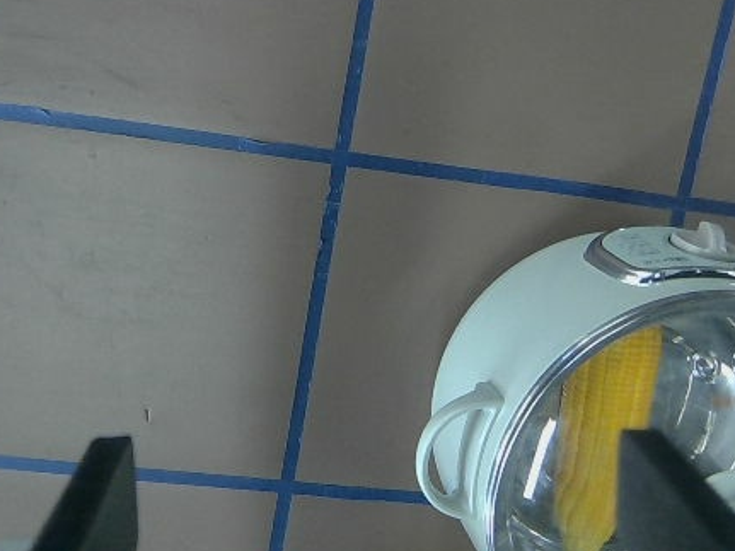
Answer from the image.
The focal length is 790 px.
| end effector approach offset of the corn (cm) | 29.5 |
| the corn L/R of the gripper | right |
